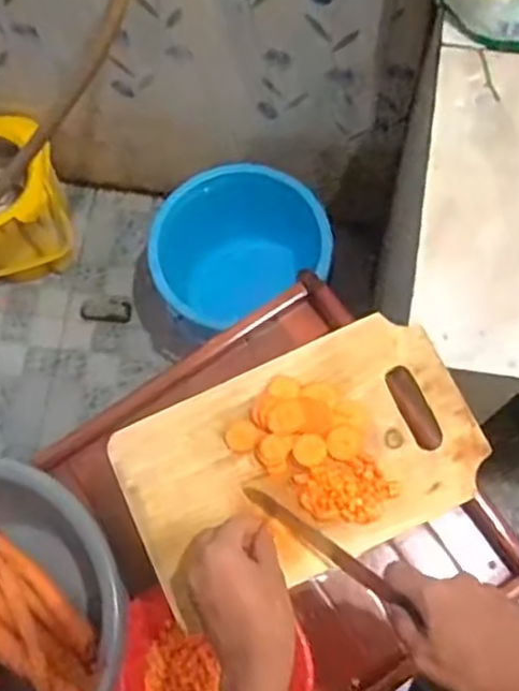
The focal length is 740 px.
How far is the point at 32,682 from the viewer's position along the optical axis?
0.648 meters

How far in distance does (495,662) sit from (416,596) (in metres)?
0.068

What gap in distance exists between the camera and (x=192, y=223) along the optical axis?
4.223ft

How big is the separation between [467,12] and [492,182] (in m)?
0.210

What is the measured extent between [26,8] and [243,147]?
1.404 ft

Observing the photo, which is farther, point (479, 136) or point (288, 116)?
point (288, 116)

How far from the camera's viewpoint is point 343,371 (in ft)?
2.115

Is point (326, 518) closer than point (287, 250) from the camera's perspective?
Yes

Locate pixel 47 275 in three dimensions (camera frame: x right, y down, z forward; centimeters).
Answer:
(-43.3, -14.0, 152.8)

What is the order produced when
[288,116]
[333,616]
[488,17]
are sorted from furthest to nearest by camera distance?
[288,116] > [488,17] > [333,616]

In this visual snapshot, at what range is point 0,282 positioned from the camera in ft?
5.132

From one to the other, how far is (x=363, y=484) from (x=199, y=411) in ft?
0.504

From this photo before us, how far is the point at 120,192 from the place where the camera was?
1608 millimetres

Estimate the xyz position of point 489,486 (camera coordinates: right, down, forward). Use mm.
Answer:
(446, 277, 1400)

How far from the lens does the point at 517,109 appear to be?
0.838 m

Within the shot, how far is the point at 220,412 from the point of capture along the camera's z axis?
63.2 cm

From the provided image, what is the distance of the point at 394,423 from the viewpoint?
624 mm

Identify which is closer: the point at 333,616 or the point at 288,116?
the point at 333,616

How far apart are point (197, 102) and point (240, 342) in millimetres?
604

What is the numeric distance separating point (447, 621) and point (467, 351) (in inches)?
14.13

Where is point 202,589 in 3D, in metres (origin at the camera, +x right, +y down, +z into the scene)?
(-0.040, 0.175, 0.515)

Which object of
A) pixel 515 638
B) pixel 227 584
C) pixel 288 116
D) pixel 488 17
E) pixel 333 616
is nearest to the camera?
pixel 515 638

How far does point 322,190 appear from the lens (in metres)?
1.340
